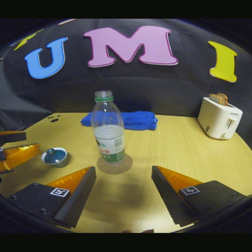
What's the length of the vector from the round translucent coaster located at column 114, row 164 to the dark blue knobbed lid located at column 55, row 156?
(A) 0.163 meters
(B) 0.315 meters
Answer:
A
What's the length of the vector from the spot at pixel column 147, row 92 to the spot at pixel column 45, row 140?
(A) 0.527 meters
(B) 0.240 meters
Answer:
A
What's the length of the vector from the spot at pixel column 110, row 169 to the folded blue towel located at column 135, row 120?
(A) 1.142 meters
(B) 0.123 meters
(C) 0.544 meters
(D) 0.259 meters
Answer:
D
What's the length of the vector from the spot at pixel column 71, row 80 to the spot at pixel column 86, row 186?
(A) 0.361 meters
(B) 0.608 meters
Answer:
B
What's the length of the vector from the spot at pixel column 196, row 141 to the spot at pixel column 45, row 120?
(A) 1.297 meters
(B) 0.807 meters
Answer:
B
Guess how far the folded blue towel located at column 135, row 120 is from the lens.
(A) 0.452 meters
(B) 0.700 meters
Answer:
A
